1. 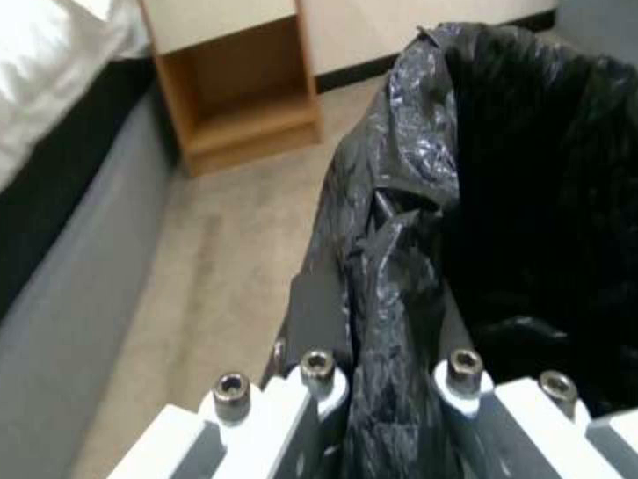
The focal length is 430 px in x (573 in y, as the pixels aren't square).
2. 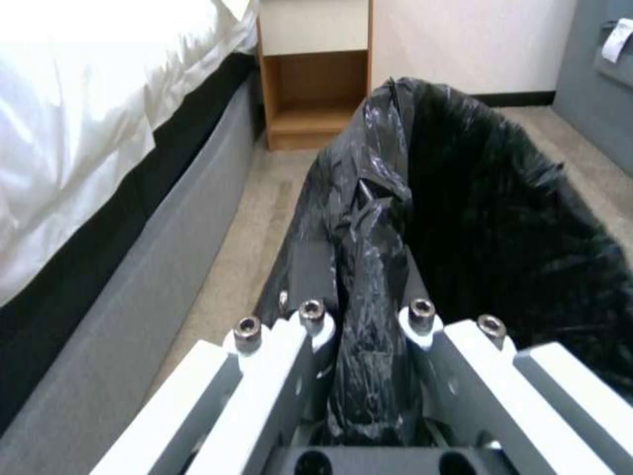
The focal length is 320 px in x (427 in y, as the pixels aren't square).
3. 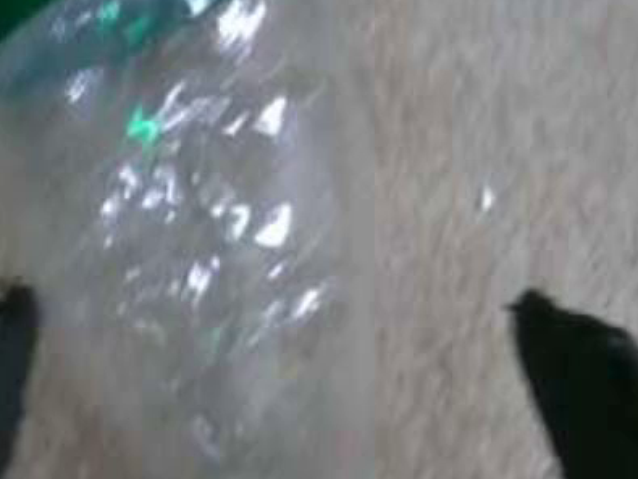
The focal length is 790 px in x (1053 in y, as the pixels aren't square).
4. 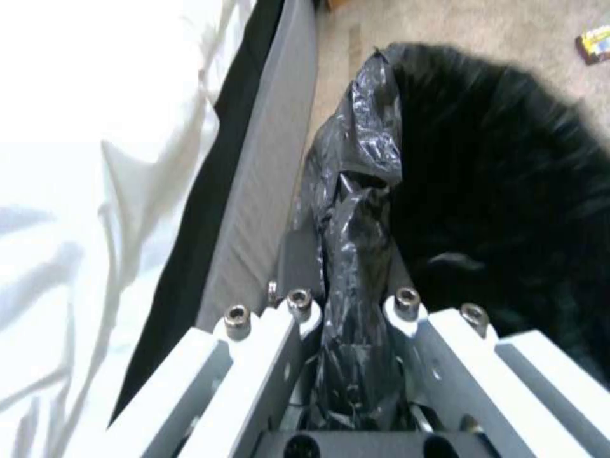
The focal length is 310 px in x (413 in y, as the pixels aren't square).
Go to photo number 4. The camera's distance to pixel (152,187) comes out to 0.305 m.
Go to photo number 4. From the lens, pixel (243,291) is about 0.523 m away.
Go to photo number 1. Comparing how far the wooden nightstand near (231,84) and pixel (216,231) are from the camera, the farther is the wooden nightstand near (231,84).
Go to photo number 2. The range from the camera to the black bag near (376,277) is 0.094 m.
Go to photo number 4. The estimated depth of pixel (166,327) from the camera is 0.355 m.
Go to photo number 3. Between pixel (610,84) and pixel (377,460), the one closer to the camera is pixel (377,460).
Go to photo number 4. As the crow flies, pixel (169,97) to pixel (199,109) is 0.057 m.
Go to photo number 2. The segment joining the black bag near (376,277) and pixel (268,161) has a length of 1.165 m.
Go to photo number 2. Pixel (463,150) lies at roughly 0.169 m from the camera.
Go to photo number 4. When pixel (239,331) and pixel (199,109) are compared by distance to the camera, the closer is pixel (239,331).
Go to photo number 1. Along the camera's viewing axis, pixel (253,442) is 0.078 m out.
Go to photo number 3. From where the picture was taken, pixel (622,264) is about 0.206 m away.
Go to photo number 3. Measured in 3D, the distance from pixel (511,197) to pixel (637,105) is 0.047 m.
